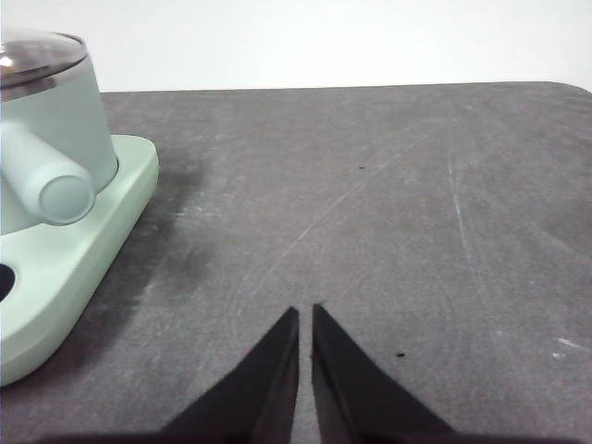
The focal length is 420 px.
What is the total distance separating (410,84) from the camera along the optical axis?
68.9 cm

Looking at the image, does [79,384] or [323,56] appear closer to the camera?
[79,384]

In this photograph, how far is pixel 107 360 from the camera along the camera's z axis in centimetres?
24.9

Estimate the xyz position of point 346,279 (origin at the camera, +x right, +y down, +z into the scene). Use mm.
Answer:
(31, 43, 303)

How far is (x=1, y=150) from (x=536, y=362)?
32.1cm

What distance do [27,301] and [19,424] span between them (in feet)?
0.212

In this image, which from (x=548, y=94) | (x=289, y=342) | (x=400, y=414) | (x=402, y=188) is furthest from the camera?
(x=548, y=94)

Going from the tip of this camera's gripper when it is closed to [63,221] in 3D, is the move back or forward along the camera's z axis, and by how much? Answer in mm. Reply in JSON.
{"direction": "forward", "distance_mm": 76}

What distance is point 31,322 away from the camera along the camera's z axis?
20.7 cm

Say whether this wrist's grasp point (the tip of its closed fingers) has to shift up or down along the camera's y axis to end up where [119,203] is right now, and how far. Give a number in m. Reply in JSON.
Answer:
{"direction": "up", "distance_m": 0.041}

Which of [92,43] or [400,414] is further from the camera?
[92,43]

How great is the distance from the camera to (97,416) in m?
0.219

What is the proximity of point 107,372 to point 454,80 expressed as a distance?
653mm

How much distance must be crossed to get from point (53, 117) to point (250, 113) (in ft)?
1.172

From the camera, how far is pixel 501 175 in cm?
42.7

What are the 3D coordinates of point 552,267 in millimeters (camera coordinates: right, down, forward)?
(184, 35, 309)

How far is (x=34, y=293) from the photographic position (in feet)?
0.719

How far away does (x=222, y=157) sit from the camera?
47.6 centimetres

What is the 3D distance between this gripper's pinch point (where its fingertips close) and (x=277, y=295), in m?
0.171

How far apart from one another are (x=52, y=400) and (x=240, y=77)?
1.848ft

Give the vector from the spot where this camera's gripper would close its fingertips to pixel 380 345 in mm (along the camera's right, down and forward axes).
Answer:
(46, 46, 131)

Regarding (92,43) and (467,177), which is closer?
(467,177)

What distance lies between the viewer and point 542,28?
63.9 cm

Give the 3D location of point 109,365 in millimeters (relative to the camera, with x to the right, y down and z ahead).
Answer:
(-113, 85, 245)

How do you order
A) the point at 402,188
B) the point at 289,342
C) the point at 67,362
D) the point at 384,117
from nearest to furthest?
1. the point at 289,342
2. the point at 67,362
3. the point at 402,188
4. the point at 384,117

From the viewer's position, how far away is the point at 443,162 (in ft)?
1.489

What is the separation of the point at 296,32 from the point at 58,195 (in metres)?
0.541
